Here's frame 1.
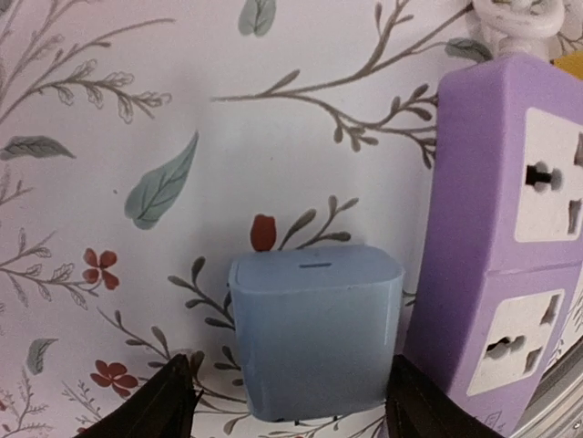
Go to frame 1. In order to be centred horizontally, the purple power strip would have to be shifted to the left.
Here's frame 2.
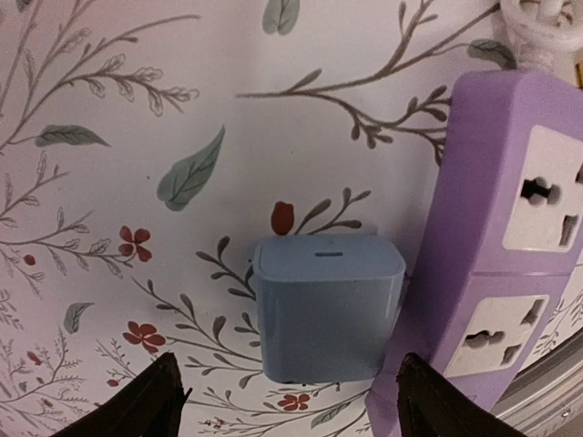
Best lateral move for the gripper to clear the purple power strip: left.
